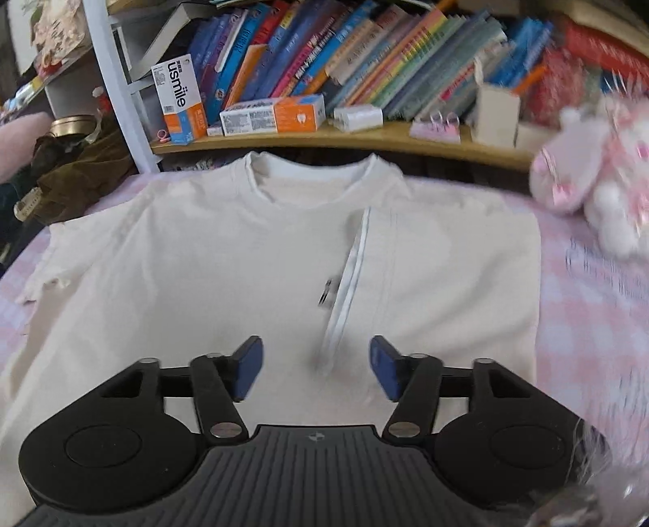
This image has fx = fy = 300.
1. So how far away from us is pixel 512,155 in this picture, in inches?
I'd estimate 11.5 inches.
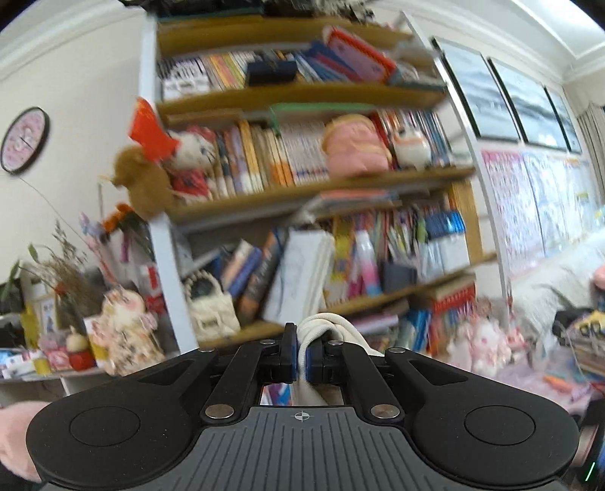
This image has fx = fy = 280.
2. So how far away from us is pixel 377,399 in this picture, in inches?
I'd estimate 2.5 inches.
